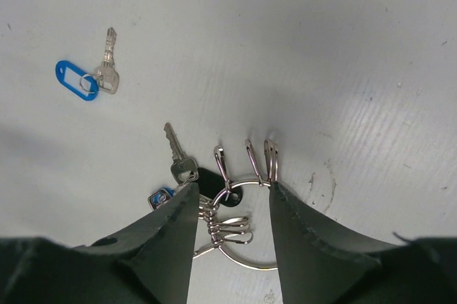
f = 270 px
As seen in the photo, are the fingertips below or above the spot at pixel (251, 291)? Above.
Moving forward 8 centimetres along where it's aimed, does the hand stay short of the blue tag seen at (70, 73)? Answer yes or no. Yes.
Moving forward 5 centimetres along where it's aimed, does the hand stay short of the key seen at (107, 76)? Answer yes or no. Yes.
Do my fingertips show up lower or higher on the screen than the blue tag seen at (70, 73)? Lower.
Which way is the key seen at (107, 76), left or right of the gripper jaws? left
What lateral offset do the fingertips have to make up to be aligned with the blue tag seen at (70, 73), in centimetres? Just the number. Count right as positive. -14.7
